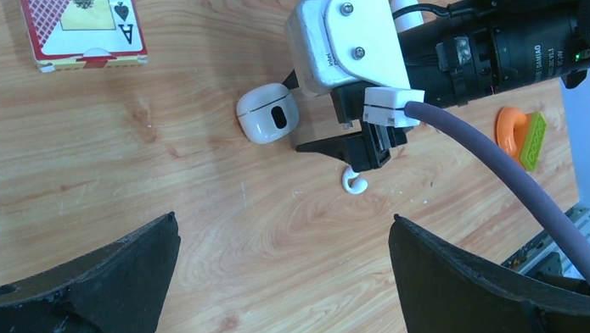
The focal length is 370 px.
Ranking point <369, 140> and point <302, 123> by distance from the camera, which comes out farther?
Answer:
point <302, 123>
Point <430, 163> or point <38, 160>: which one is nearer the camera?
Answer:
point <38, 160>
If I'm looking through this camera, how far away is point <185, 15>? (Unit: cm)
Answer:
29.0 centimeters
distance from camera to point <226, 230>? (Unit: cm)
Answer:
29.5 centimeters
